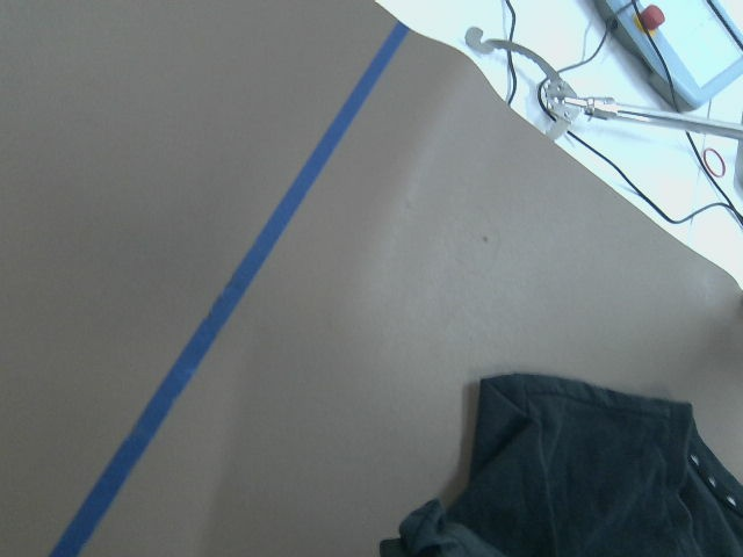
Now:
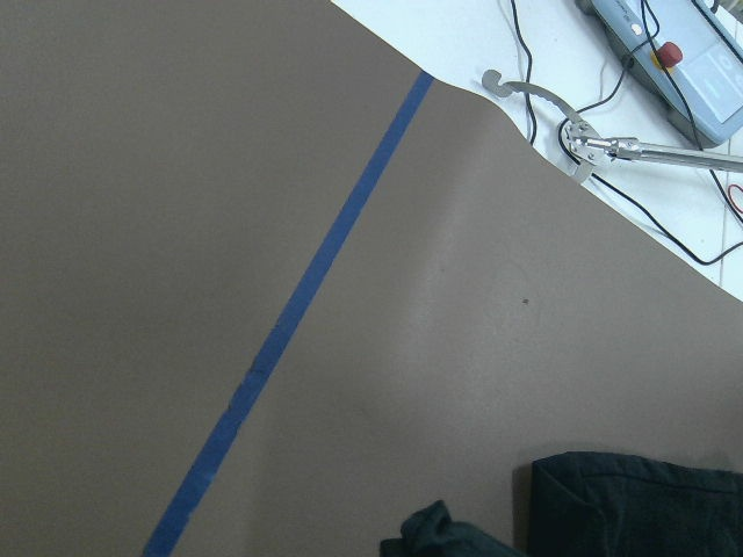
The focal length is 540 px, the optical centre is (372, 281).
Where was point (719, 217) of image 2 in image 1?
[692, 179]
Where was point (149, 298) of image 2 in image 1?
[138, 217]
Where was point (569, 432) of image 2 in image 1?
[518, 356]
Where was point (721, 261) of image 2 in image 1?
[690, 221]
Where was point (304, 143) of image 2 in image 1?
[283, 85]
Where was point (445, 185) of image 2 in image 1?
[415, 129]
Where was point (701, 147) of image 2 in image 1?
[679, 110]
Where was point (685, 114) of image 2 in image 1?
[665, 77]
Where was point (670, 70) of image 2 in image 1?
[652, 33]
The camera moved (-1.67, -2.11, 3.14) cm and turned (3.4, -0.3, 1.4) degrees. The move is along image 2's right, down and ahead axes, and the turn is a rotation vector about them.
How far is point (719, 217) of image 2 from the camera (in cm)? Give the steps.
Same point in image 1: (692, 179)
Lens distortion: small
With the camera's turn undone = (692, 179) rotated by (-3.4, 0.3, -1.4) degrees = (690, 204)
Shift in x = 690 − 719 = -29 px
Pixels from centre = 690 − 372 = 318 px
Depth = (focal length × move right − pixels from centre × move ahead) ÷ shift = (540 × (-1.67) − 318 × 3.14) ÷ (-29) = (-901.8 − 998.52) ÷ (-29) = -1900.32 ÷ (-29) = 65.5 cm
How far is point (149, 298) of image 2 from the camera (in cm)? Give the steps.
Same point in image 1: (138, 217)
Lens distortion: small
With the camera's turn undone = (138, 217) rotated by (-3.4, 0.3, -1.4) degrees = (141, 255)
Shift in y = 255 − 298 = -43 px
Pixels from centre = 255 − 281 = -26 px
Depth = (focal length × move down − pixels from centre × move ahead) ÷ shift = (540 × (-2.11) − (-26) × 3.14) ÷ (-43) = (-1139.4 − (-81.64)) ÷ (-43) = -1057.76 ÷ (-43) = 24.6 cm
